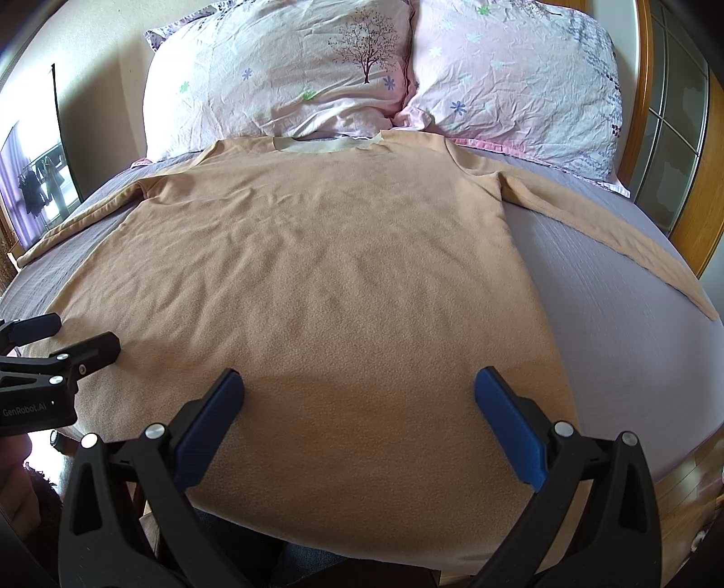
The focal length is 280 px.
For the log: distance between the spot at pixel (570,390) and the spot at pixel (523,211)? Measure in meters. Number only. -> 0.193
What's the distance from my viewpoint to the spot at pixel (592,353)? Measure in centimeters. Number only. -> 12.2
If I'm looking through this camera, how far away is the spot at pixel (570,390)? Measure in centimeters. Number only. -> 10.3
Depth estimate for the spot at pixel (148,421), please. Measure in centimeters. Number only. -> 9.2
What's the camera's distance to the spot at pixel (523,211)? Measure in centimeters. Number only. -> 23.4
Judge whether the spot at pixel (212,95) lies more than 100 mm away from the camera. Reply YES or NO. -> YES
